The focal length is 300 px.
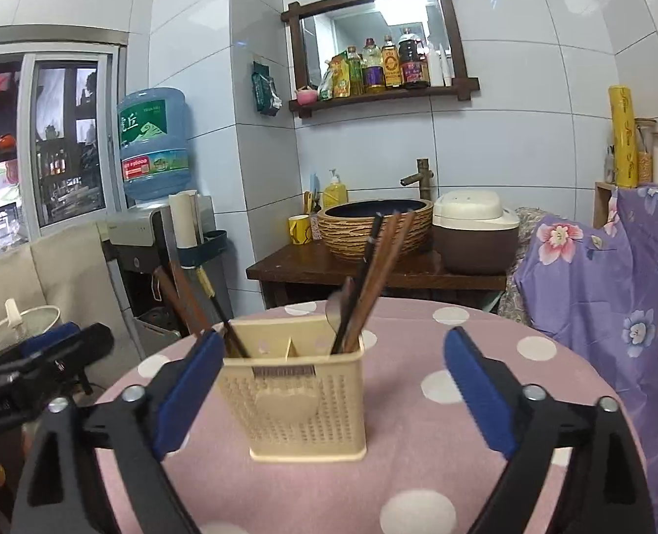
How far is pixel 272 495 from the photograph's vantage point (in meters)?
0.25

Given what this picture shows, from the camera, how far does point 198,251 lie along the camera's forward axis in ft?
2.84

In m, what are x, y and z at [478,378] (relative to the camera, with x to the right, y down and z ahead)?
(0.046, 0.036, 0.082)

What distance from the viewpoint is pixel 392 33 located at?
936mm

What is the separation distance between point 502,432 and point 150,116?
1.08 m

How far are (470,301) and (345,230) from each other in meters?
0.41

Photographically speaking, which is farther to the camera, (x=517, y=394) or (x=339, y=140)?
(x=339, y=140)

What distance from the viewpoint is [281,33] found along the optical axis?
1.04 m

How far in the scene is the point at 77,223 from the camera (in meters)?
0.82

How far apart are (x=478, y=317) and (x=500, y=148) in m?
0.79

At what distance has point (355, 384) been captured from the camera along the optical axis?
0.24 m

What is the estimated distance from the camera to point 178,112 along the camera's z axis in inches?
33.50

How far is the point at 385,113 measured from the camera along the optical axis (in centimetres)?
107.3

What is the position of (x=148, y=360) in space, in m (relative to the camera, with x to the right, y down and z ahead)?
(-0.351, 0.187, 0.494)

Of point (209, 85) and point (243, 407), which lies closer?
point (243, 407)

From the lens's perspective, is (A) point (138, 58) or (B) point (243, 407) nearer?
(B) point (243, 407)

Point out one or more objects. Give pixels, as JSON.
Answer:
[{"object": "purple flowered cloth", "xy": [628, 284]}]

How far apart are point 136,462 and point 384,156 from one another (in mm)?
1224
